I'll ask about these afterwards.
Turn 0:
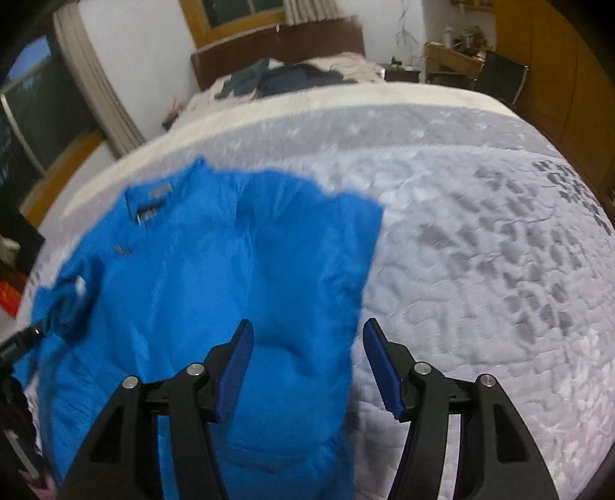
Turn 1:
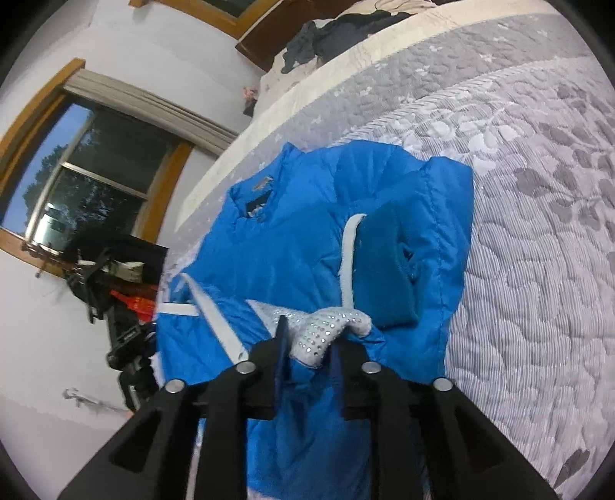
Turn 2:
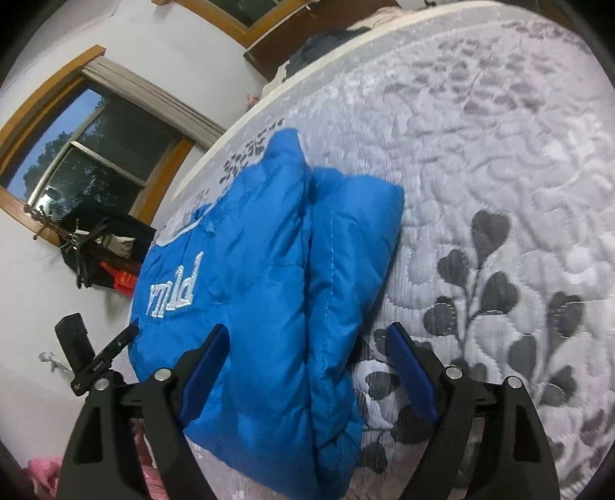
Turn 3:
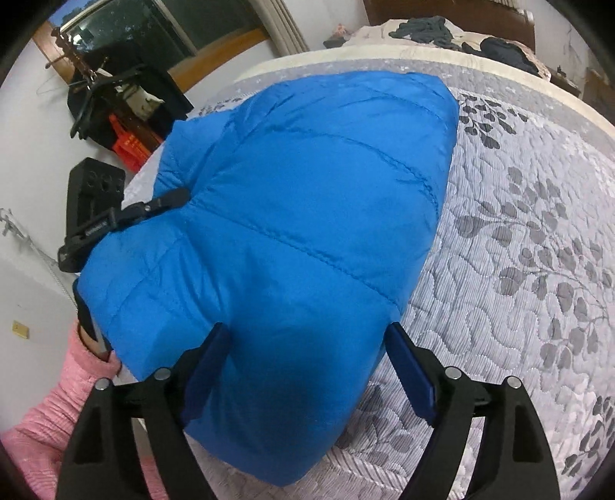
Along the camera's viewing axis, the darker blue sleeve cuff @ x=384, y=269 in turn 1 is 12.5 cm out.
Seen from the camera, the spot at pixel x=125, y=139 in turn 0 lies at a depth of 136.9 cm.
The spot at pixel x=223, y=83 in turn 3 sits 128.7 cm from the camera.
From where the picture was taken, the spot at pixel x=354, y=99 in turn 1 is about 25.9 cm away.
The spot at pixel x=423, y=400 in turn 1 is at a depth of 6.4 cm.
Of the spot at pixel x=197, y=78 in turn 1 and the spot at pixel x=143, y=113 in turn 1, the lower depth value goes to the spot at pixel x=143, y=113 in turn 1.
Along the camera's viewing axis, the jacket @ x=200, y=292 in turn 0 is 14.7 cm out.
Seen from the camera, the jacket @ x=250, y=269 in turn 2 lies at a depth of 11.5 cm.
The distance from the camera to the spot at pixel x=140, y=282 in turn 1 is 121.1 cm.
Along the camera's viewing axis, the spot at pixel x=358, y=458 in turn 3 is 13.3 cm out.
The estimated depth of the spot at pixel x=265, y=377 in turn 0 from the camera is 11.0 cm.
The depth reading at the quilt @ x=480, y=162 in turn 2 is 11.1 cm.
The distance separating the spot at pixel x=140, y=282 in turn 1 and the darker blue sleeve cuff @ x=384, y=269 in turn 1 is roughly 153.9 cm.
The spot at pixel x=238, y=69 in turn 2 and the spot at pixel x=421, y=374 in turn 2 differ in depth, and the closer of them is the spot at pixel x=421, y=374 in turn 2.
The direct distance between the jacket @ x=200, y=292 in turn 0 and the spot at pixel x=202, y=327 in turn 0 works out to 2.5 cm.
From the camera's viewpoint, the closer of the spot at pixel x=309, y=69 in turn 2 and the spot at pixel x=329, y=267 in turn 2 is the spot at pixel x=329, y=267 in turn 2.
